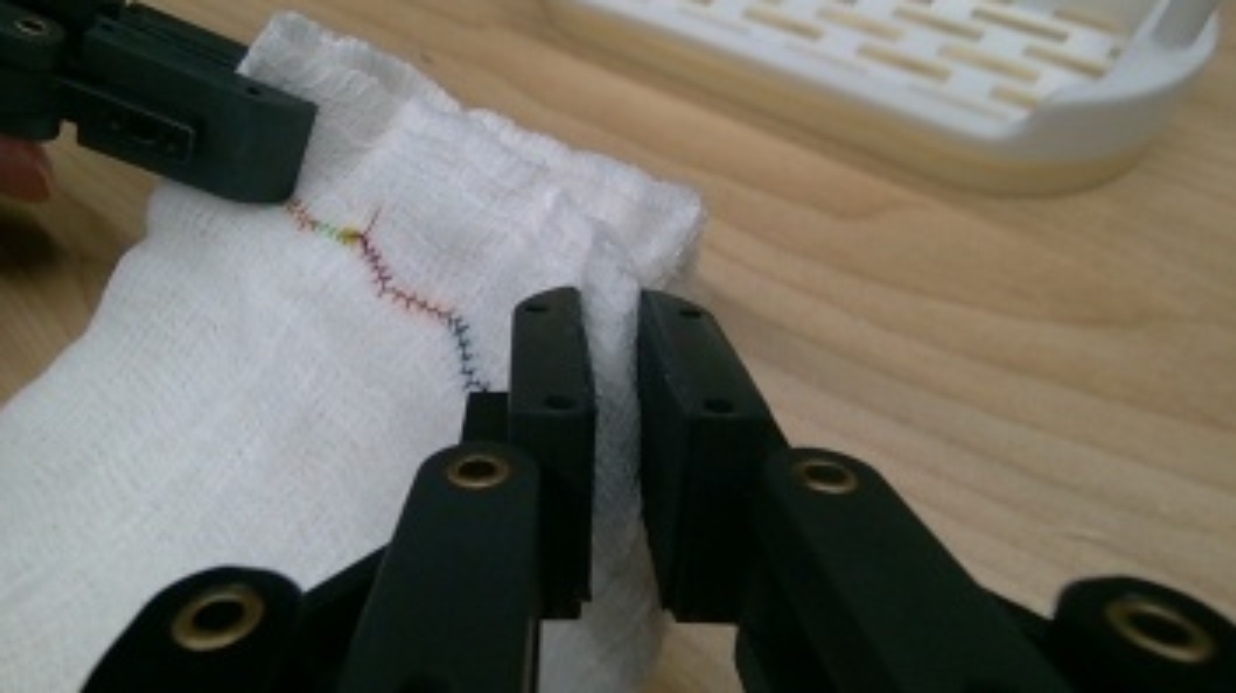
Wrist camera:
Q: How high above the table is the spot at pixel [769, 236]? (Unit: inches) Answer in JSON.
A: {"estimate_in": 0.0}
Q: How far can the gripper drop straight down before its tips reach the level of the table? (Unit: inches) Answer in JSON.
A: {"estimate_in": 1.3}
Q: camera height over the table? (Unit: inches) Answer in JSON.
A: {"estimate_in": 5.0}
